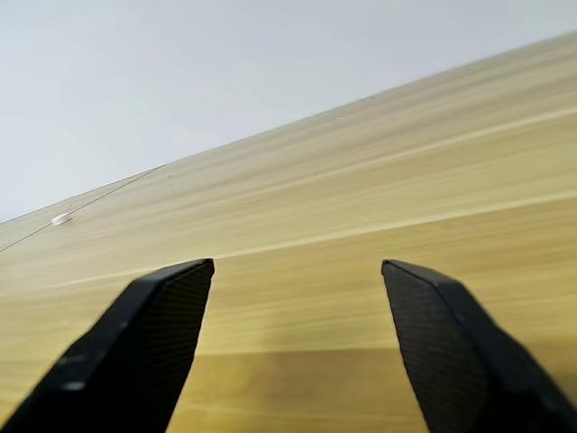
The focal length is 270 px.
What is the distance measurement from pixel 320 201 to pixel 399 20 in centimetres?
39.5

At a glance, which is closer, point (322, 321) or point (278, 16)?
point (322, 321)

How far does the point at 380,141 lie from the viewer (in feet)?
1.02

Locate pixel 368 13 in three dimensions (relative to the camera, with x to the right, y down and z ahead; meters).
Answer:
(0.120, -0.352, 0.433)

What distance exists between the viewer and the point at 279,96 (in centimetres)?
52.4

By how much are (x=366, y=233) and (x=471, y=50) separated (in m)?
0.47

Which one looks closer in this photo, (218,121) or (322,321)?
(322,321)

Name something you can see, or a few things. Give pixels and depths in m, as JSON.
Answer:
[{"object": "plain pale grey wall", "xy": [225, 72], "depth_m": 0.505}]

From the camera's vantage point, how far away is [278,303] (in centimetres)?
15.1

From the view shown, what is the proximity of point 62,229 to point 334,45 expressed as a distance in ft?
1.89

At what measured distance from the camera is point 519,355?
2.00 inches

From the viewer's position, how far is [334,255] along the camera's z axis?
0.17 metres

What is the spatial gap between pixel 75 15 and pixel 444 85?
0.63 m

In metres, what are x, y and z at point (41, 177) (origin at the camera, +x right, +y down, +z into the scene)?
(-0.617, -0.140, 0.666)

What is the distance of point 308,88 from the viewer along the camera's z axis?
0.51 meters

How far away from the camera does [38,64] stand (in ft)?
1.70

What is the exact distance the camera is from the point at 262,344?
0.13 m

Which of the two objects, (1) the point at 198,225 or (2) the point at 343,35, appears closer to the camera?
(1) the point at 198,225
